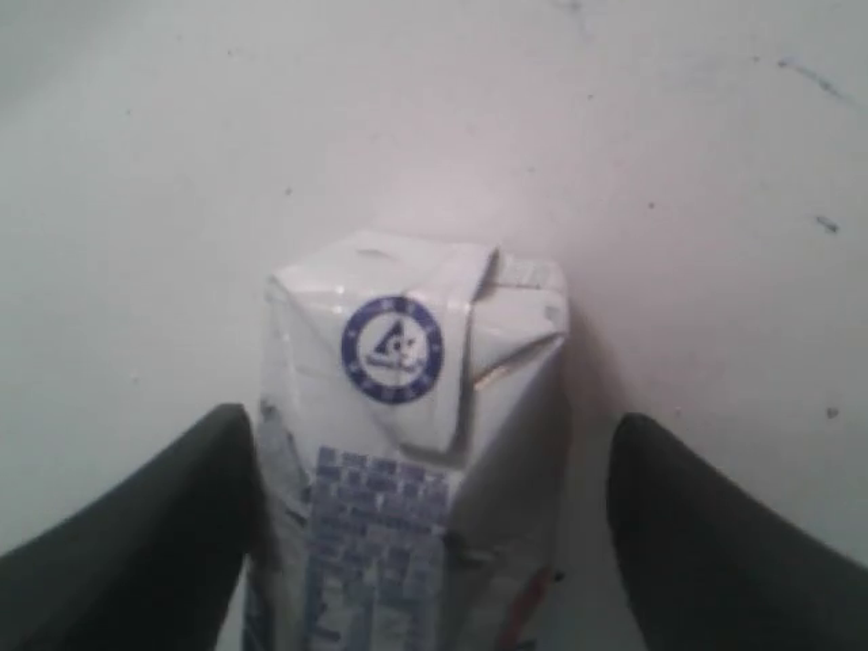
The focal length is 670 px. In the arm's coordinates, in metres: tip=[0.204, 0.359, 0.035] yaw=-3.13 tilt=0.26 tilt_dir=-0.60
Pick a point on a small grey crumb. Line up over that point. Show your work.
Small grey crumb: pixel (821, 220)
Spot straight below the gripper: (428, 475)
Offset right in the image ≈ 0.064 m
Offset up in the image ≈ 0.047 m
Image right, in the arm's axes = (cos(yaw), sin(yaw)) = (cos(-3.13), sin(-3.13)) = (-1.000, -0.012)
Image up, in the arm's axes = (-sin(yaw), cos(yaw)) = (0.012, -1.000)
Move = offset right · image right + offset up · image up = 0.064 · (-1.000, -0.012) + 0.047 · (0.012, -1.000) = (-0.063, -0.048) m
Target = tip + move = (0.204, 0.359) + (-0.063, -0.048) = (0.141, 0.311) m
Distance to move = √((-0.063)² + (-0.048)²) = 0.079 m
Already lined up (within 0.02 m)? 0.079 ≥ 0.02, so no
